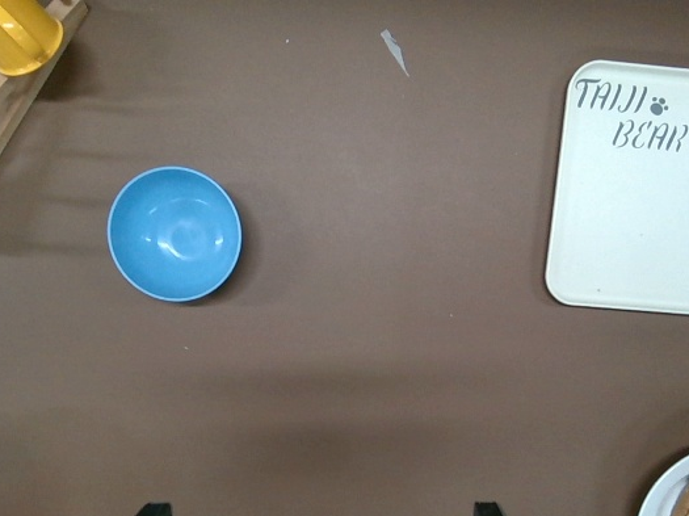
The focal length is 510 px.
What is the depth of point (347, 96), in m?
0.547
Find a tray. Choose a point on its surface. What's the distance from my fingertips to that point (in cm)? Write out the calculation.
Where the fingertips would meet: at (325, 513), depth ≈ 16.4 cm
Tray: at (663, 215), depth ≈ 56.5 cm
Forward = object depth − fingertip depth = 56.5 − 16.4 = 40.1 cm
Right of the fingertips ≈ 35.4 cm
Down from the fingertips ≈ -18.0 cm
Total distance = √(forward² + right² + down²) = √(40.1² + 35.4² + (-18.0)²) = 56.4 cm
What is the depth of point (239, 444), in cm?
58.6
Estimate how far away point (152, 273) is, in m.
0.550
